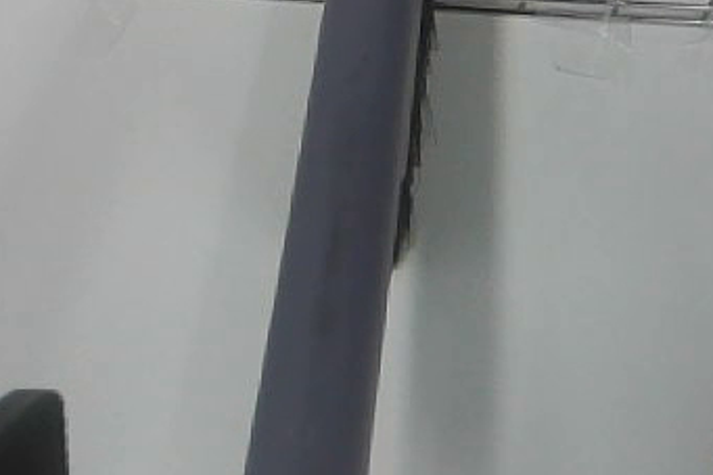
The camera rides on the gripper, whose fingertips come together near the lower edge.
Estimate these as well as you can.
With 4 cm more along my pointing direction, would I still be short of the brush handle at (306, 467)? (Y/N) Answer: Y
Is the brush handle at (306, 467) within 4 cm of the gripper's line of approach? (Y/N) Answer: N
